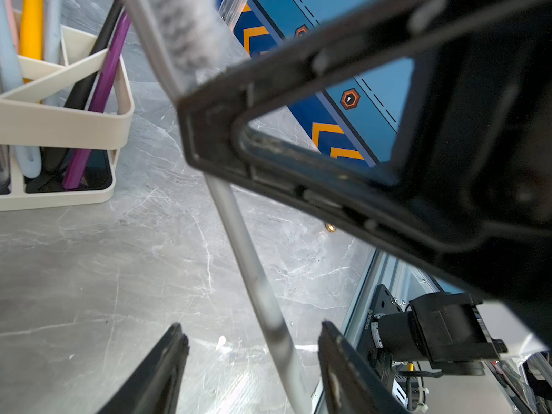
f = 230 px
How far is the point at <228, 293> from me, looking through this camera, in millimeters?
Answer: About 270 mm.
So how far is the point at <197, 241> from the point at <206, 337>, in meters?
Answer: Approximately 0.097 m.
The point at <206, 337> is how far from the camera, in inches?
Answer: 9.2 in or so.
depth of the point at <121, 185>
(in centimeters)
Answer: It's roughly 24.2 cm from the lens.
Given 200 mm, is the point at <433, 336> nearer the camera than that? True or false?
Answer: false
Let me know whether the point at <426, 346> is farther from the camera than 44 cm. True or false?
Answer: false
